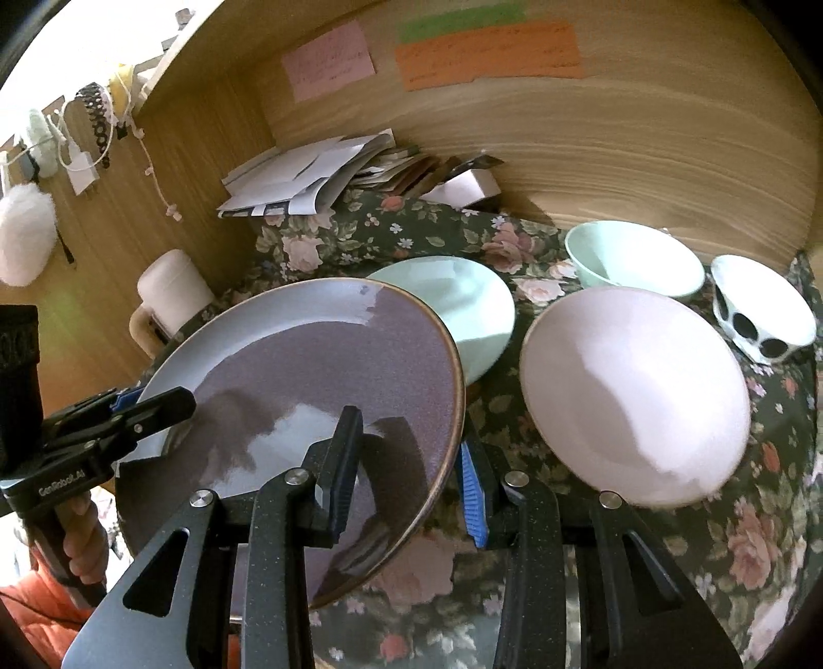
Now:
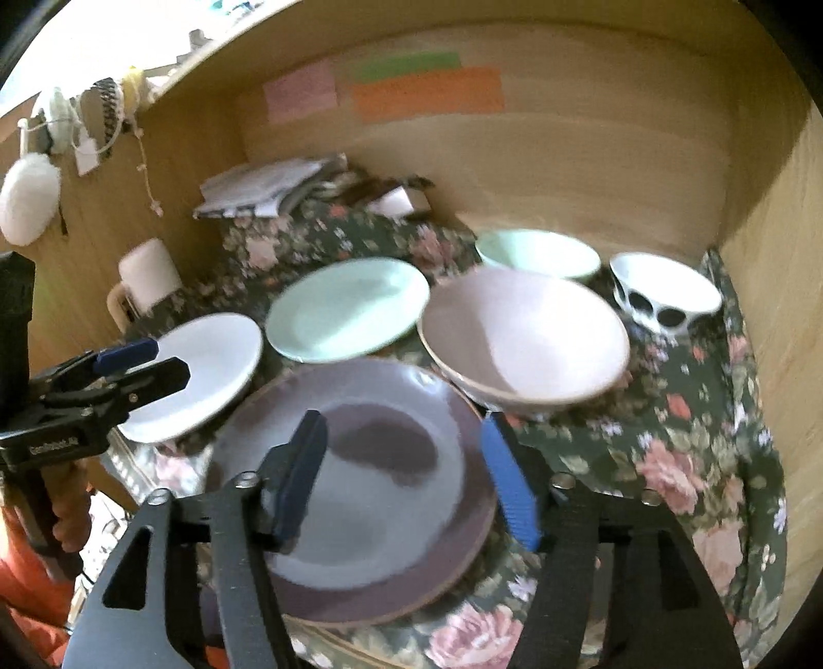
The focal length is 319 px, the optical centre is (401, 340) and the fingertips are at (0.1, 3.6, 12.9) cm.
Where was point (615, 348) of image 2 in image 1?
[733, 397]
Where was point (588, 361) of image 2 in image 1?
[704, 411]
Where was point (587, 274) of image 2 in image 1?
[693, 291]
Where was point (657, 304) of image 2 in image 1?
[763, 332]
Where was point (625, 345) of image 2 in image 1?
[743, 394]
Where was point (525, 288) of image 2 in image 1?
[640, 314]
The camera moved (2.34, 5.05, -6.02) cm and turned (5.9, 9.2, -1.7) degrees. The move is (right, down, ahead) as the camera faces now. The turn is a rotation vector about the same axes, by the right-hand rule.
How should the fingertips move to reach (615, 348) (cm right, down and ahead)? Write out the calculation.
Match in image 1: (733, 397)
Lens distortion: too large to triangulate
Depth by eye ~ 18.5 cm
Right of the camera ~ 14.8 cm
Down from the camera ~ 0.6 cm
From the fingertips = (right, down, depth) - fingertips = (14.8, 0.6, 18.5) - (0.1, 3.6, 12.9) = (14.7, -3.0, 5.6) cm
Would closing now pinch that exact spot? no
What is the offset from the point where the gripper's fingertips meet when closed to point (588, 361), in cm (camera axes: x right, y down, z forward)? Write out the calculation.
Match in image 1: (704, 411)
Lens distortion: too large to triangulate
Depth by eye ~ 21.0 cm
Right of the camera ~ 14.1 cm
Down from the camera ~ 1.6 cm
From the fingertips = (right, down, depth) - fingertips = (14.1, 1.6, 21.0) - (0.1, 3.6, 12.9) = (14.0, -2.0, 8.1) cm
Would closing now pinch that exact spot? no
